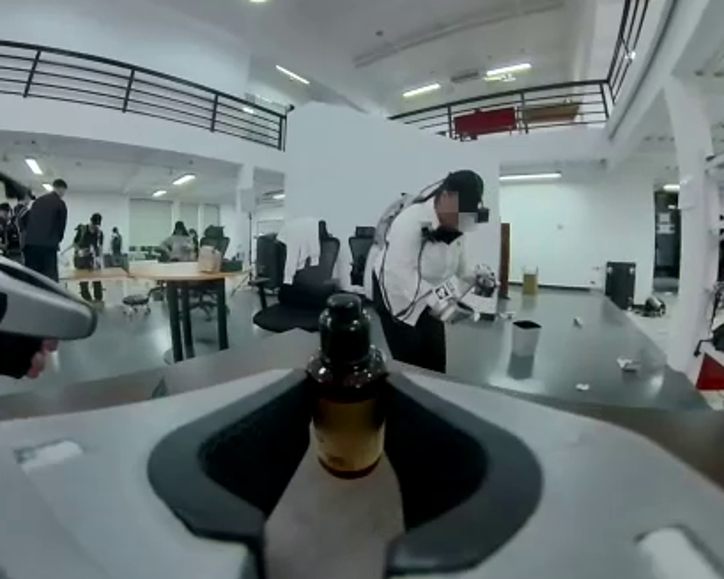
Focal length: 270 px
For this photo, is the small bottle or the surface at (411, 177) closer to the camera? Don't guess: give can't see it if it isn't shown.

small bottle

